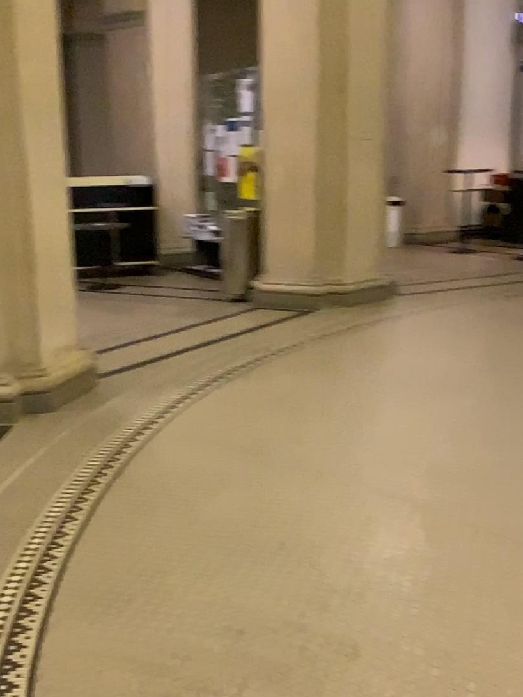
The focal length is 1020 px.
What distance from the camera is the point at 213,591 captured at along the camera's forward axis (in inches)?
142

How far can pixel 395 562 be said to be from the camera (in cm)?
385

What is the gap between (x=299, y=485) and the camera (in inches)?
186

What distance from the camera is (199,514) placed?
4.36 metres

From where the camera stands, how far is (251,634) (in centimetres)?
327
